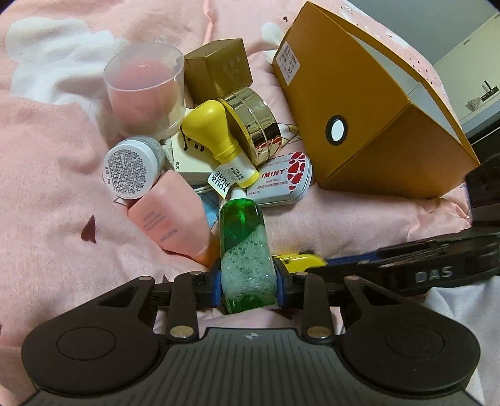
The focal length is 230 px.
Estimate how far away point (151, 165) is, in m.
0.141
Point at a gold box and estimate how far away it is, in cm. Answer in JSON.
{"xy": [216, 69], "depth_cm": 18.7}
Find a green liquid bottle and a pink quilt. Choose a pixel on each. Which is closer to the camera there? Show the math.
Green liquid bottle: at (247, 268), depth ≈ 12.5 cm
Pink quilt: at (58, 130), depth ≈ 9.9 cm
Depths: 9.9 < 12.5
Closer: pink quilt
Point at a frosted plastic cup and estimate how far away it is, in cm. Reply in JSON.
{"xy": [144, 78], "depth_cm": 12.7}
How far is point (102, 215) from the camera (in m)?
0.118
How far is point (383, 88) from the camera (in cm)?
13.4
